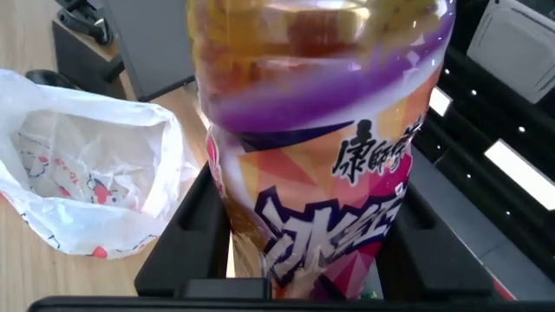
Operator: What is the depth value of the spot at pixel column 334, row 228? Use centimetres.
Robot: about 7.4 cm
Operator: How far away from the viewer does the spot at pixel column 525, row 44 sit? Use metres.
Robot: about 2.429 m
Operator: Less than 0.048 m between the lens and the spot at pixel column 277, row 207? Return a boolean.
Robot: false
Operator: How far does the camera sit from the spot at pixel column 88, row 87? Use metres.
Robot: about 0.615 m
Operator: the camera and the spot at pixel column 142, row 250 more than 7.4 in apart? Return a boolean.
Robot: true
